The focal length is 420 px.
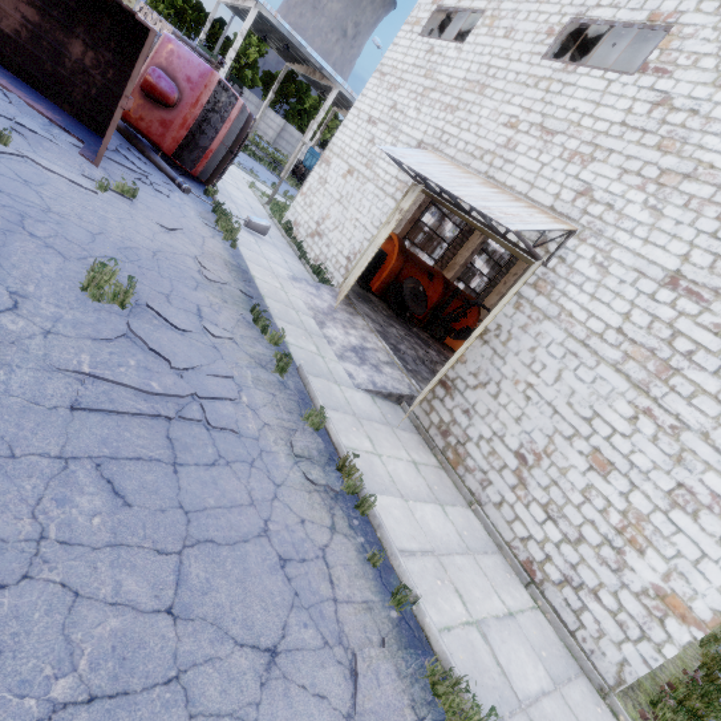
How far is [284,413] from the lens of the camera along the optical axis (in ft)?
21.8

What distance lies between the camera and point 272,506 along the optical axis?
15.9 feet

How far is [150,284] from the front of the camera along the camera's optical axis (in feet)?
24.1

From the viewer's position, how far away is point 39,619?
276cm

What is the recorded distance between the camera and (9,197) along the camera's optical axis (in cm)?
683

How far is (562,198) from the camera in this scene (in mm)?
9291

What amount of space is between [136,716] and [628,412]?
7.58 metres

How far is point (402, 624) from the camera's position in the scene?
15.0ft

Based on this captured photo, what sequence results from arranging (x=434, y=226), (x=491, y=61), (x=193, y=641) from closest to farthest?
(x=193, y=641) → (x=491, y=61) → (x=434, y=226)

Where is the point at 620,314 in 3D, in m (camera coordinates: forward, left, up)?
(7.65, -4.78, 0.84)

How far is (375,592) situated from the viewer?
4716 mm

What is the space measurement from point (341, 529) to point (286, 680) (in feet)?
6.60

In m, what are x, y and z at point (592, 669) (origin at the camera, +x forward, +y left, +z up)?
(5.87, -3.43, -4.56)

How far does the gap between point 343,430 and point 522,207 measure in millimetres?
6235

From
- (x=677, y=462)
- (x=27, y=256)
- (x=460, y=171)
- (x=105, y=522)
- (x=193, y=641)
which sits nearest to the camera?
(x=193, y=641)

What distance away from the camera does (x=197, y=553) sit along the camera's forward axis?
12.5 feet

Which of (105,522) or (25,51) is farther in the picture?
(25,51)

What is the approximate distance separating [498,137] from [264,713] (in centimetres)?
1248

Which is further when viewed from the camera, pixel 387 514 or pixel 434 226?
pixel 434 226

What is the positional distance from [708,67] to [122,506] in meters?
11.6

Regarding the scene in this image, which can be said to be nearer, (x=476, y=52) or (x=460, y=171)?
(x=460, y=171)

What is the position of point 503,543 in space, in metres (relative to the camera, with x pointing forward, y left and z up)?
(7.38, -2.59, -3.31)

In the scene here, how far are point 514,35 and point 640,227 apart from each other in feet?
25.1
